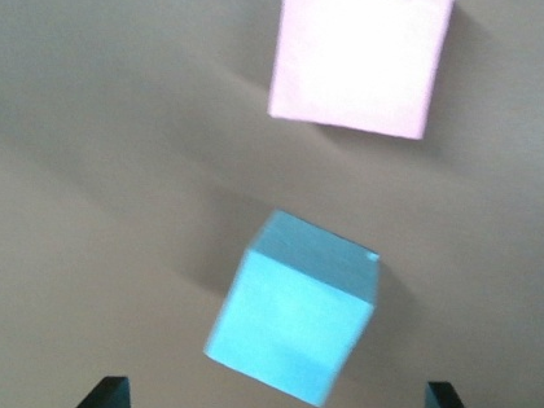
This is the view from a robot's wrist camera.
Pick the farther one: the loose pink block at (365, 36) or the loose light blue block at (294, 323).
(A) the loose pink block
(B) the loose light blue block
B
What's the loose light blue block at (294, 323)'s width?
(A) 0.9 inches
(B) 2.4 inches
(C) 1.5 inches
B
